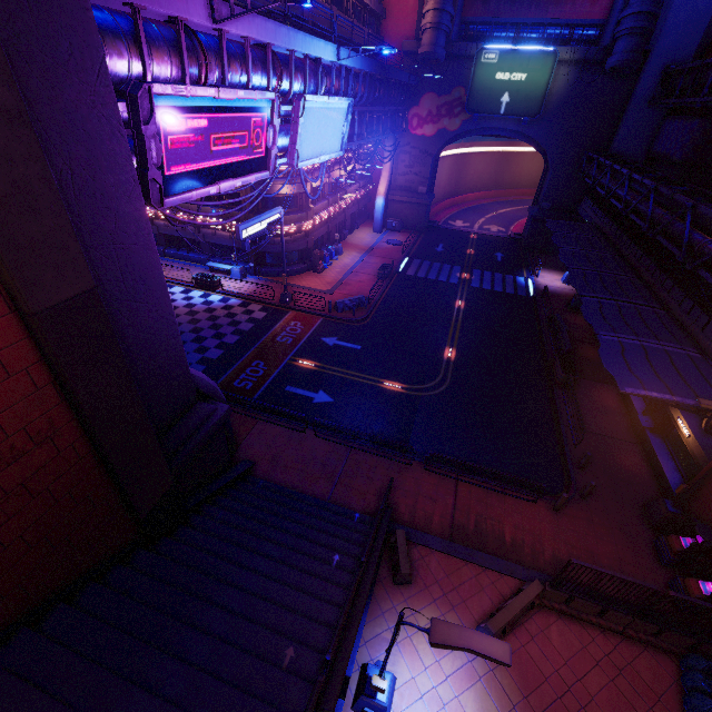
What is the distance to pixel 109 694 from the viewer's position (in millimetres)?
6449

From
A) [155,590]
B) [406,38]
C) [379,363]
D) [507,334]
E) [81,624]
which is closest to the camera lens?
[81,624]

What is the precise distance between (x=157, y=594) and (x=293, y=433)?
926 centimetres

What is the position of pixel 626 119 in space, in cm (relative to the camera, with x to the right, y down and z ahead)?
(2599, -2268, 3416)

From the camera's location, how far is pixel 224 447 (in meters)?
14.2

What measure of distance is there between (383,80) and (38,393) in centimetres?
3324

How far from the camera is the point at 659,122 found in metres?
32.2

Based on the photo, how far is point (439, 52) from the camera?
3353 centimetres

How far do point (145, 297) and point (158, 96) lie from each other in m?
5.30

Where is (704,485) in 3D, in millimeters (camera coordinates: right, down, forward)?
(13279, 4935, 13555)

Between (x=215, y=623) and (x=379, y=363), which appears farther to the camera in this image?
(x=379, y=363)

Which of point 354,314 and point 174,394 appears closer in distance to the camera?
point 174,394

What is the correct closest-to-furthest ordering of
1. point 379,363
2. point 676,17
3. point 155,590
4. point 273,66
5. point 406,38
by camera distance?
point 155,590 → point 273,66 → point 379,363 → point 676,17 → point 406,38

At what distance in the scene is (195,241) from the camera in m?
33.4

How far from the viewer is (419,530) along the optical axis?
1398 cm

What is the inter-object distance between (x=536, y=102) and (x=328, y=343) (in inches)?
1328

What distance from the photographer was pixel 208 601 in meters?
8.98

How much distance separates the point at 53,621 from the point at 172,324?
24.0ft

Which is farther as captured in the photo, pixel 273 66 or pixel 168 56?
pixel 273 66

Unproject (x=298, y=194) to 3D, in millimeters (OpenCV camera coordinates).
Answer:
(-4805, -13577, 29859)

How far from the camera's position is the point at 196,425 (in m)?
12.3

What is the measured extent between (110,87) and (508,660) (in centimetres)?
1318

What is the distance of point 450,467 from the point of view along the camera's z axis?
1647cm
